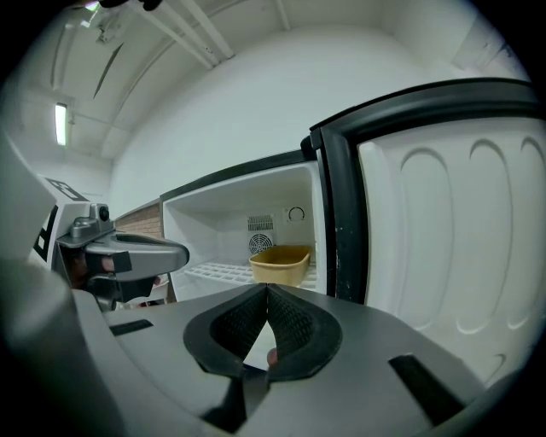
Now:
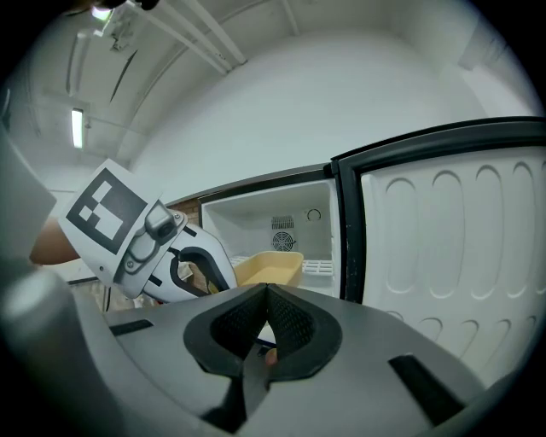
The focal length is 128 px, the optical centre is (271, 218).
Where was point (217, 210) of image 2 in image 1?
[183, 209]
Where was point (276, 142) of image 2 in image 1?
[258, 136]
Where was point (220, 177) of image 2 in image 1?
[199, 175]
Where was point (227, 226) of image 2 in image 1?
[195, 228]
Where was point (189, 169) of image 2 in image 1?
[169, 166]
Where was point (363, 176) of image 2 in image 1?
[360, 146]
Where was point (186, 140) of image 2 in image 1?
[167, 136]
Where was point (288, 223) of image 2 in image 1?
[267, 223]
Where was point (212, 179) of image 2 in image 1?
[190, 177]
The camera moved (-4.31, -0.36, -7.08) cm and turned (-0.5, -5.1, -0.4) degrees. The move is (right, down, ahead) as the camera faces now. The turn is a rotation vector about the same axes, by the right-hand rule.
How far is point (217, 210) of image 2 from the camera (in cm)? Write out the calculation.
In image 1: (183, 209)
Lens distortion: too large to triangulate
Depth ≈ 41.7 cm
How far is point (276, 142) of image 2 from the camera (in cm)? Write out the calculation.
In image 1: (258, 136)
Lens distortion: too large to triangulate
Depth ≈ 73.6 cm
